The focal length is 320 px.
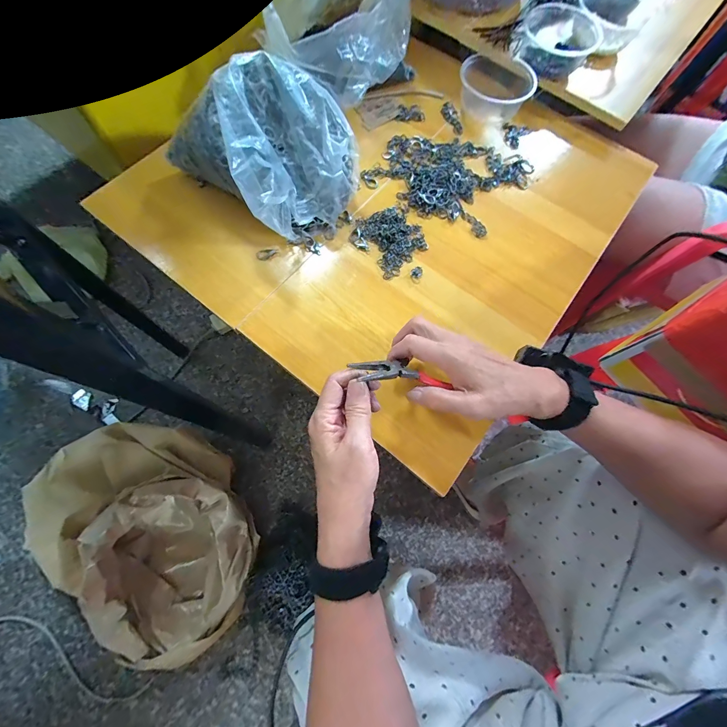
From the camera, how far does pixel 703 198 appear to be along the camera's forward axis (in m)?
0.55

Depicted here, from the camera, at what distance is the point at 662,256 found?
580 millimetres

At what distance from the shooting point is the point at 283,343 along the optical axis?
0.37 m

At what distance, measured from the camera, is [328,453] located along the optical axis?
252 millimetres

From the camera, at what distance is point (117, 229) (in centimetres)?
41.6

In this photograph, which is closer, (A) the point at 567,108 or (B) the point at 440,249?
(B) the point at 440,249

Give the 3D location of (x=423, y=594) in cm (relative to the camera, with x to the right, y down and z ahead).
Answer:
(10.4, 39.9, 55.6)

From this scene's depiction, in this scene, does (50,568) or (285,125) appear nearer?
(285,125)

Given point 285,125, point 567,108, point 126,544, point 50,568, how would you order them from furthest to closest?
point 126,544 → point 50,568 → point 567,108 → point 285,125

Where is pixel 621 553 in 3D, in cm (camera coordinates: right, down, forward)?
(27.5, 20.2, 34.5)

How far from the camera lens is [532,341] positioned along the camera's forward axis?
1.275 ft

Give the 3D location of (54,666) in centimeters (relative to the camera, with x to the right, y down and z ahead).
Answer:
(-62.9, 61.6, 65.0)

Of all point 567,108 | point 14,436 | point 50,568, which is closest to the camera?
point 567,108

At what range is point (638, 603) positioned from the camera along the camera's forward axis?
34.3 centimetres

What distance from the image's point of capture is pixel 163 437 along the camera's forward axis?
2.269 feet

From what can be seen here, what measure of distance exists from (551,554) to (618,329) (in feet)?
2.60

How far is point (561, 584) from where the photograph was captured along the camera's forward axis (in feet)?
1.38

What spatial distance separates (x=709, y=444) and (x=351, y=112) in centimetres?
61.1

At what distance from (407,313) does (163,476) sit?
2.040 feet

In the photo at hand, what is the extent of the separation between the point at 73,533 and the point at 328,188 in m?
0.78

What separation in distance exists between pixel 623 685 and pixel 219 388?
878 mm

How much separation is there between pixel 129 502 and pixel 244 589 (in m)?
0.29
